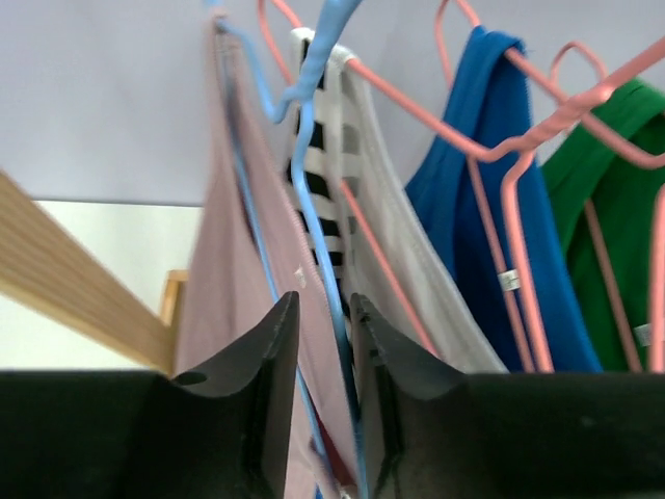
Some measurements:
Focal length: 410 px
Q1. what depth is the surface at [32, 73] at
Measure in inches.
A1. 17.3 in.

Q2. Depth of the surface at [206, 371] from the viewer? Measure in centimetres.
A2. 7.9 cm.

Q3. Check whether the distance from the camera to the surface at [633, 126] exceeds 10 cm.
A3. Yes.

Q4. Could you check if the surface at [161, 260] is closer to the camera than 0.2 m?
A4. No.

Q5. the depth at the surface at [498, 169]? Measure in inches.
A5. 9.8 in.

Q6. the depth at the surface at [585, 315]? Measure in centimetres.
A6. 26.7 cm.

